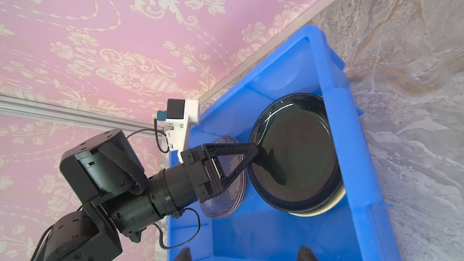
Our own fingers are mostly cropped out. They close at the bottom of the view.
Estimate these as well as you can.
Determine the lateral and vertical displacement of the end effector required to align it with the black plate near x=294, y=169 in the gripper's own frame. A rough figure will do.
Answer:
Right: 0.07 m, down: 0.06 m
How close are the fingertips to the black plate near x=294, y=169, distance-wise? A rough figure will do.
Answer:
Around 0.19 m
